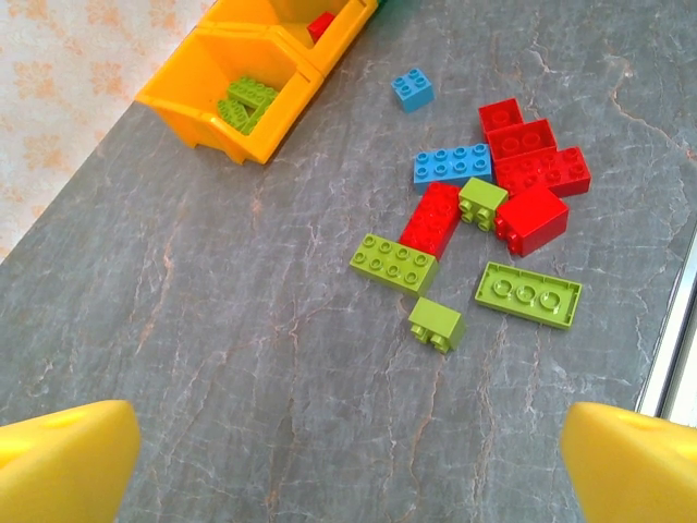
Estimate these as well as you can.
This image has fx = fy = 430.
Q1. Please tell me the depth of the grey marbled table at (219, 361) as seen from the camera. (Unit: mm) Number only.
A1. 376

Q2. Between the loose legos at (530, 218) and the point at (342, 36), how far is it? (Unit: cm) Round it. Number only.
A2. 31

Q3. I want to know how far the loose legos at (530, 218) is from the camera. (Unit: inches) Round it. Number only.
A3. 12

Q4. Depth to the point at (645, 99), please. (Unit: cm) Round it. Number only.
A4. 35

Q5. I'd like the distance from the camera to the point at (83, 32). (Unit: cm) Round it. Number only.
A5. 59

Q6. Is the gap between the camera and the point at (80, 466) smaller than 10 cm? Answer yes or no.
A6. yes

